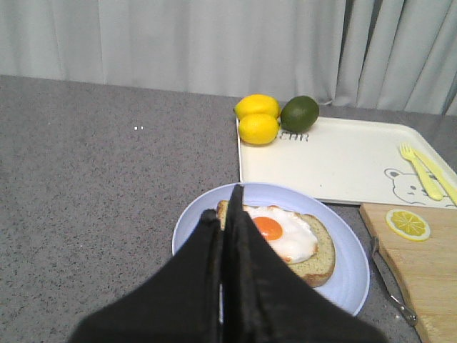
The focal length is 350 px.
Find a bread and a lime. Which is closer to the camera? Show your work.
Bread: at (315, 271), depth ≈ 39.2 cm
Lime: at (300, 112), depth ≈ 65.6 cm
Depths: 39.2 < 65.6
Answer: bread
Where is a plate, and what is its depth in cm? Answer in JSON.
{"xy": [346, 287], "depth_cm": 39.4}
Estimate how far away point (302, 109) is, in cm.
65.7
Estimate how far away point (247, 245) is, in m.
0.093
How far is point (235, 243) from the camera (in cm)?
9.8
